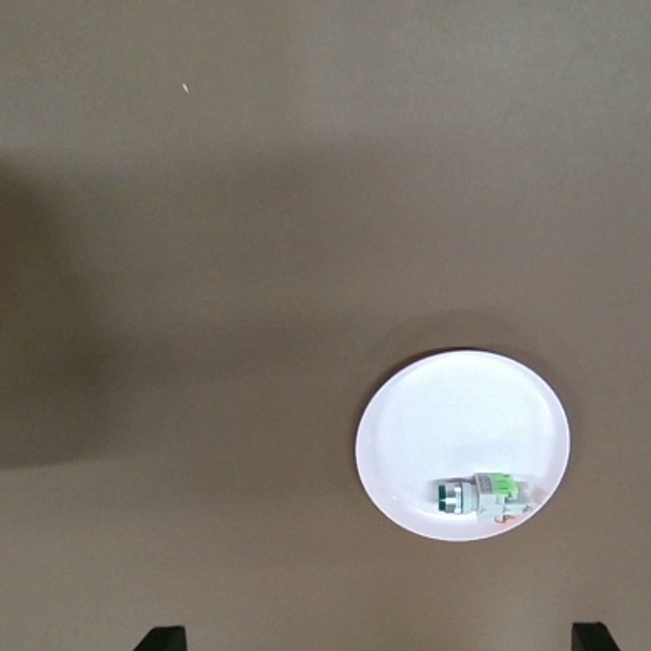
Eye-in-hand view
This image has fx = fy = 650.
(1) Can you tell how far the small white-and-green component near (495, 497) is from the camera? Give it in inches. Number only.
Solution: 22.6
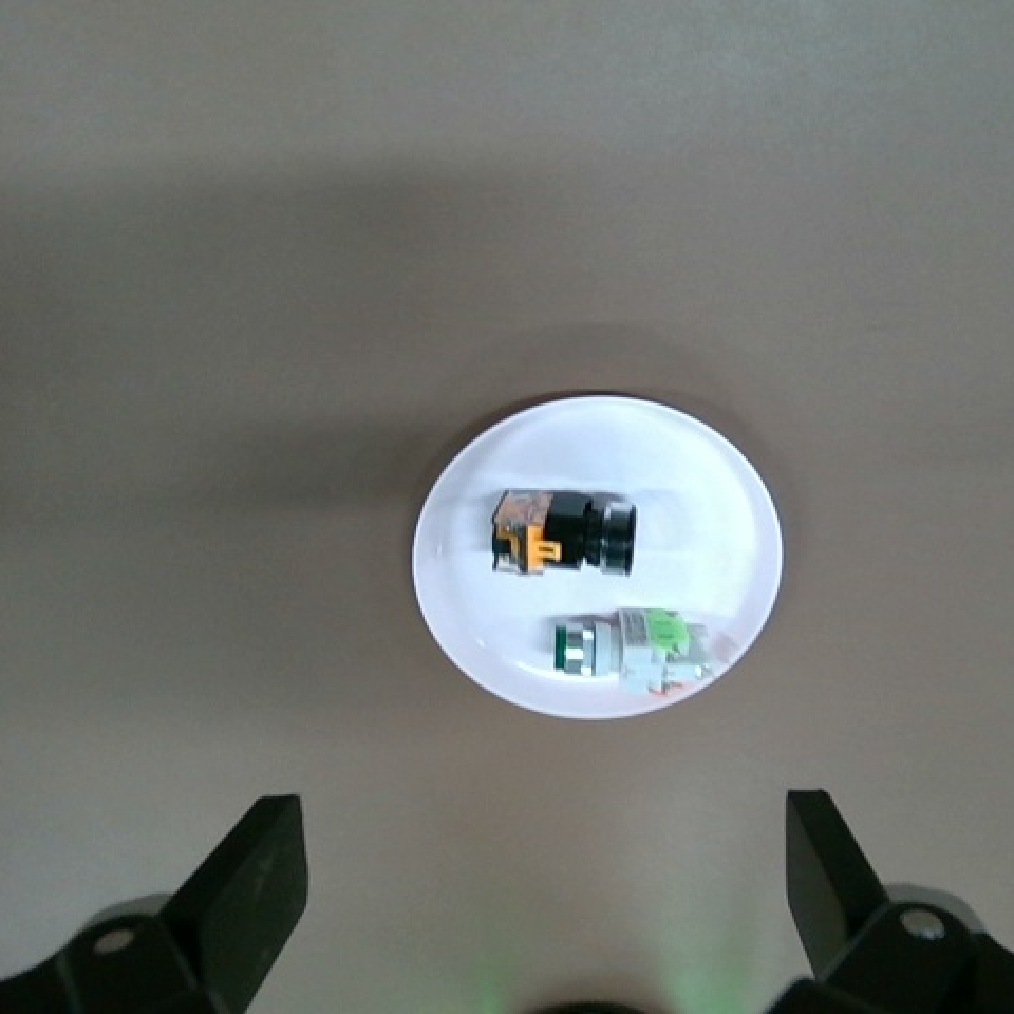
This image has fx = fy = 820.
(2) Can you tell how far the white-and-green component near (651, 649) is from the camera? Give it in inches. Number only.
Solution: 16.2
